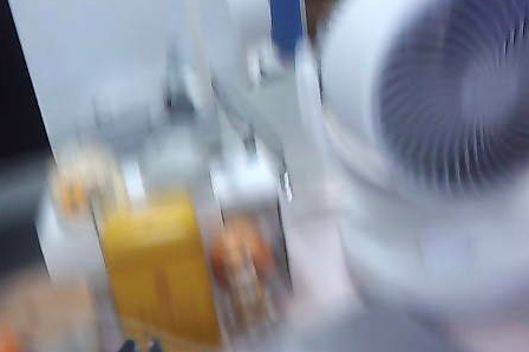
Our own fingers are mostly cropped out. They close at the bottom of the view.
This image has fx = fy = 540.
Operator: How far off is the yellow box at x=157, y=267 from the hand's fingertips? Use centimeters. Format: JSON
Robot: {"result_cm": 36.8}
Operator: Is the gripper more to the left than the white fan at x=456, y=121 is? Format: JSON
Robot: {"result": true}
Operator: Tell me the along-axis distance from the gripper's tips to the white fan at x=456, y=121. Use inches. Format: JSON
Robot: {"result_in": 12.9}
